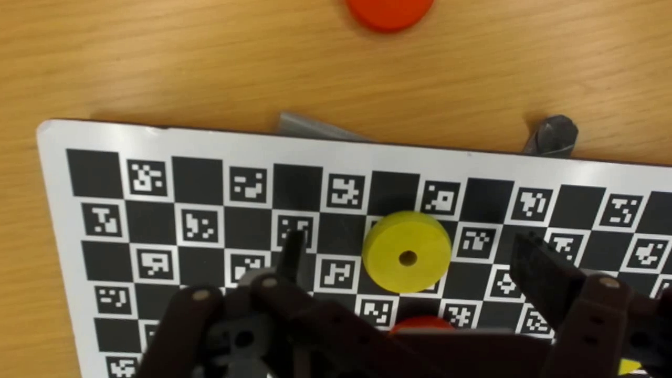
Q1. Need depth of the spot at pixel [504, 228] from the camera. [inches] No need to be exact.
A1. 7 inches

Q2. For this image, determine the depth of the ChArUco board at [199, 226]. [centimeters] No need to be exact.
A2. 16 centimeters

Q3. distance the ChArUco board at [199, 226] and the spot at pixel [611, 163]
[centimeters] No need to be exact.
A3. 17 centimeters

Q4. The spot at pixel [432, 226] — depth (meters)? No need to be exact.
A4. 0.16 meters

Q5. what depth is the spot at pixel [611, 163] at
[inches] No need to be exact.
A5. 6 inches

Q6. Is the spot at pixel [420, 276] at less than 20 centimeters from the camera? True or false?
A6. true

